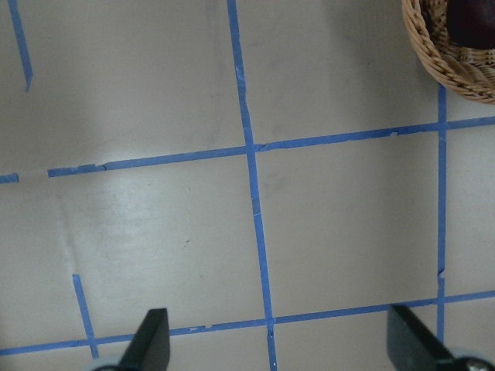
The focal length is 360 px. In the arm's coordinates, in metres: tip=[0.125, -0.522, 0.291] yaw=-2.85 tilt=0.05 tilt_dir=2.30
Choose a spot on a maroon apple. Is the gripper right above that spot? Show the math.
Maroon apple: pixel (469, 17)
Going straight down, the gripper lands at: (254, 195)
Gap right in the image ≈ 0.215 m
Gap up in the image ≈ 0.187 m
Image right, in the arm's axes = (cos(yaw), sin(yaw)) = (cos(-2.85), sin(-2.85)) = (-0.958, -0.287)
Image up, in the arm's axes = (-sin(yaw), cos(yaw)) = (0.287, -0.958)
Move = gap right × image right + gap up × image up = 0.215 × (-0.958, -0.287) + 0.187 × (0.287, -0.958) = (-0.152, -0.241) m
New position = tip + move = (0.125, -0.522) + (-0.152, -0.241) = (-0.027, -0.763) m
Distance to move = √((-0.152)² + (-0.241)²) = 0.285 m
Lined up (within 0.02 m)? 0.285 ≥ 0.02, so no
